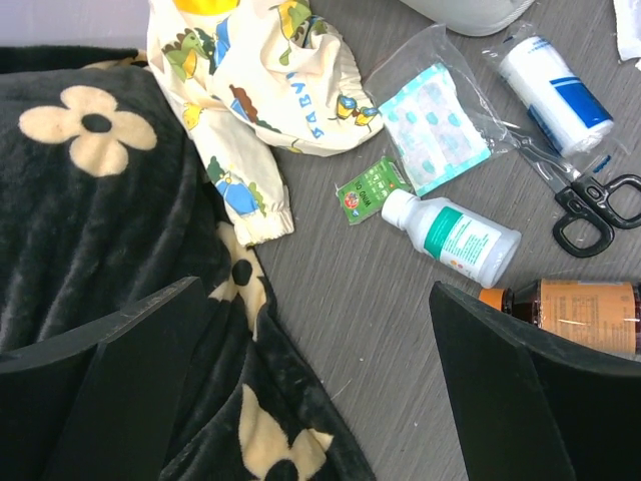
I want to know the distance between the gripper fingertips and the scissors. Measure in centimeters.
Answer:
22.0 centimetres, roughly.
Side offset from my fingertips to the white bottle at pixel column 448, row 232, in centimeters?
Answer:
About 9.2 centimetres right.
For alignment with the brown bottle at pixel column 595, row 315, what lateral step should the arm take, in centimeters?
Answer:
About 16.6 centimetres right, I think.
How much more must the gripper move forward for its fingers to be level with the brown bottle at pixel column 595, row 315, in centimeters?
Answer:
3.2 centimetres ahead.
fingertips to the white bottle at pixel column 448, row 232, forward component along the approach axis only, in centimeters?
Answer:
Around 10.0 centimetres to go.
